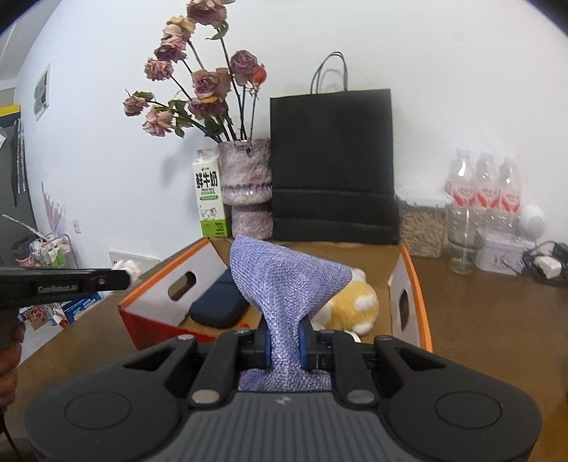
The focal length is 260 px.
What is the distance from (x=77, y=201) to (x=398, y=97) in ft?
5.13

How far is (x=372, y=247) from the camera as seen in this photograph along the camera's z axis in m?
0.38

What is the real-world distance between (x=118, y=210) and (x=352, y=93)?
3.386 ft

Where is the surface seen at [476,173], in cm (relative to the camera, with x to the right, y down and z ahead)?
(40.8, -17.6, 43.5)

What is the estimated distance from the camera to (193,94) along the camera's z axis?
0.65 metres

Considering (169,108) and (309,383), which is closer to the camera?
(309,383)

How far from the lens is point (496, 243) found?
0.39 m

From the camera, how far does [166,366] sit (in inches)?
2.57

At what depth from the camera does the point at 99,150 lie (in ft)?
2.95

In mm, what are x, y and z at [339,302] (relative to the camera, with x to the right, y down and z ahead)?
(61, 51, 288)

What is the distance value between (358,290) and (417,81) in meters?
0.49

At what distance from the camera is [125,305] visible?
273 millimetres

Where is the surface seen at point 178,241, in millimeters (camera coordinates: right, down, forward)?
(-382, -55, 893)

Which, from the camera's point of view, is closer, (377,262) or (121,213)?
(377,262)

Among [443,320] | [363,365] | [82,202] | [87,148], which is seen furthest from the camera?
[82,202]

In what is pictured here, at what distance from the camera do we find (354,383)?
2.41 inches

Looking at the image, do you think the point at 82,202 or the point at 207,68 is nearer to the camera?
the point at 207,68

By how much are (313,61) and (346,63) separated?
7.8 cm

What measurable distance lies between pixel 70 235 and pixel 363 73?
70.86 inches

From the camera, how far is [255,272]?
12.8cm

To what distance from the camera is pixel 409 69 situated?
423 millimetres

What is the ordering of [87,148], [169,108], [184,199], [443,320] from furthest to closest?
[87,148], [184,199], [169,108], [443,320]

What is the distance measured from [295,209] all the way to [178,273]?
0.923ft
